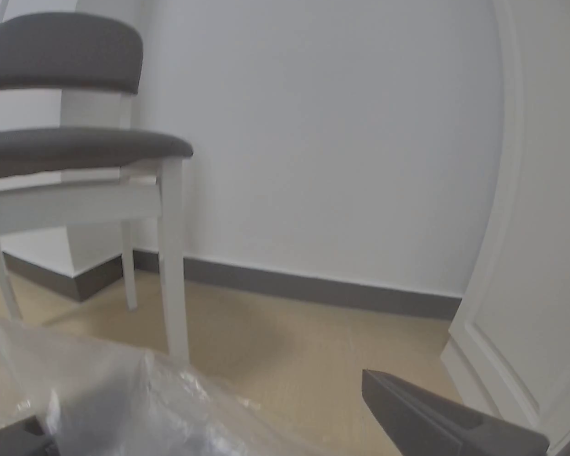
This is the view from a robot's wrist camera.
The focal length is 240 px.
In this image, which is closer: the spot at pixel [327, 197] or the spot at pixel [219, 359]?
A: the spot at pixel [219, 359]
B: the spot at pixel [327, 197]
A: the spot at pixel [219, 359]
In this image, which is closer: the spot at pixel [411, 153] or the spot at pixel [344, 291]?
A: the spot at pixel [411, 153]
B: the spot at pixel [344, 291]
A: the spot at pixel [411, 153]
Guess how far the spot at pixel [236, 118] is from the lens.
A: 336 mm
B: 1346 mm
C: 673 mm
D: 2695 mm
C: 673 mm
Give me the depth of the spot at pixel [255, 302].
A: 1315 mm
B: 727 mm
B: 727 mm
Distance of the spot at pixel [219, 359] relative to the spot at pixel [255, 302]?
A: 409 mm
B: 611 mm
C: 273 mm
C: 273 mm
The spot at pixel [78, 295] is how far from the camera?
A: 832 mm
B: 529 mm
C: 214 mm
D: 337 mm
B: 529 mm
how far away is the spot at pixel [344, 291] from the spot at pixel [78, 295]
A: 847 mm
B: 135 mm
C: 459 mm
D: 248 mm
A: 847 mm
